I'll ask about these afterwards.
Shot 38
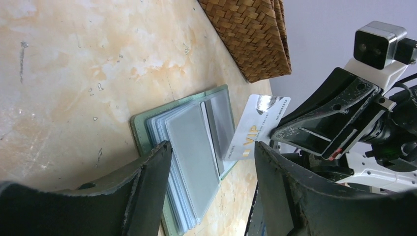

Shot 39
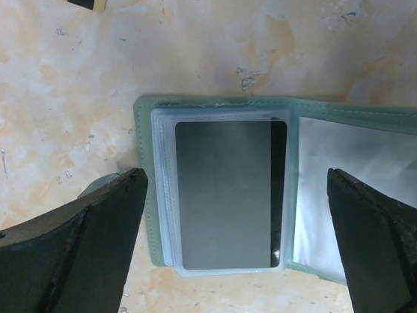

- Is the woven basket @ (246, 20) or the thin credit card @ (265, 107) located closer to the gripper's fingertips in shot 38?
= thin credit card
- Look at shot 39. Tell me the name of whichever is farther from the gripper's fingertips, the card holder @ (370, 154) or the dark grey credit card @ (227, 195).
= card holder
